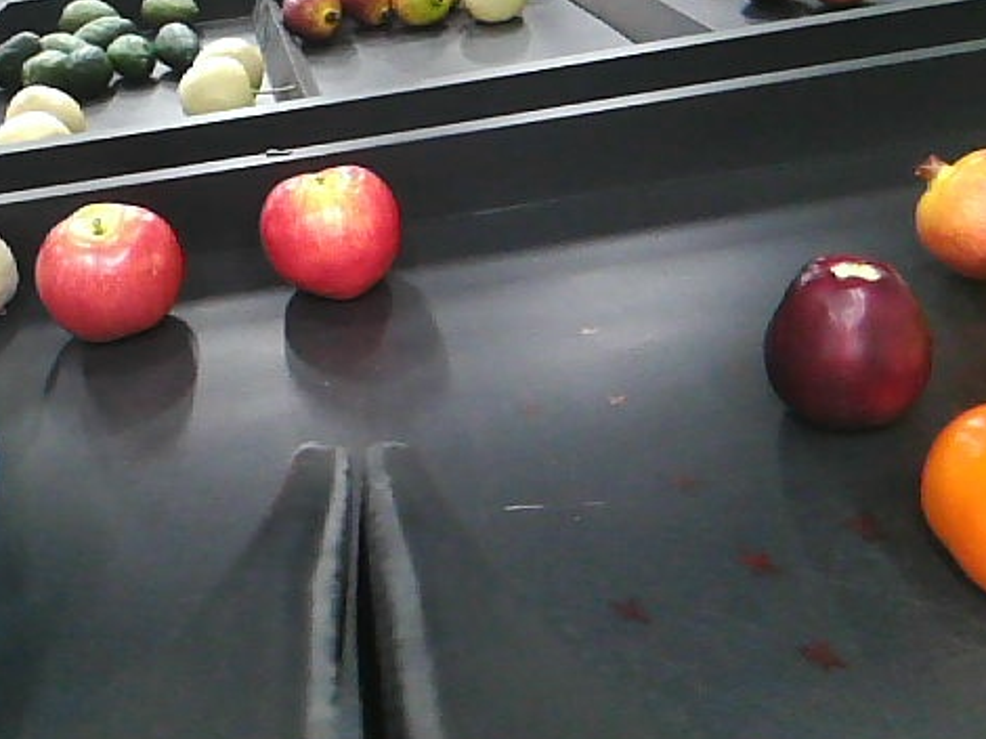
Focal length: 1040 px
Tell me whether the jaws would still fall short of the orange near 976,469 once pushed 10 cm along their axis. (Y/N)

Y.

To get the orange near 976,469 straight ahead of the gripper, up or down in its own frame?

Down.

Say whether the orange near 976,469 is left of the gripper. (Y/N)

N.

